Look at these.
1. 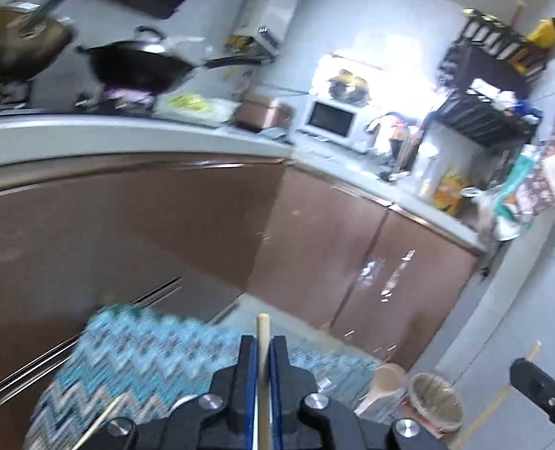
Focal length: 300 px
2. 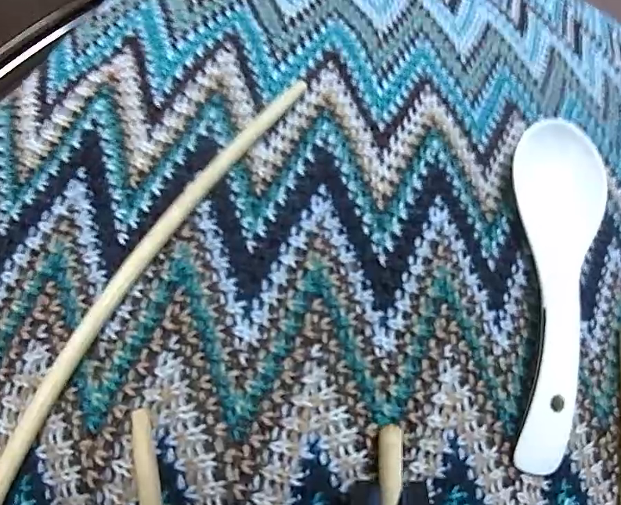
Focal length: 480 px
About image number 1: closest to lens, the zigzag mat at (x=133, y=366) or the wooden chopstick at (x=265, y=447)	the wooden chopstick
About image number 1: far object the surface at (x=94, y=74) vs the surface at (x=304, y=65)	the surface at (x=304, y=65)
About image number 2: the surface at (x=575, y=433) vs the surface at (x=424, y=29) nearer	the surface at (x=575, y=433)
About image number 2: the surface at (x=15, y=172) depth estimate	133 mm
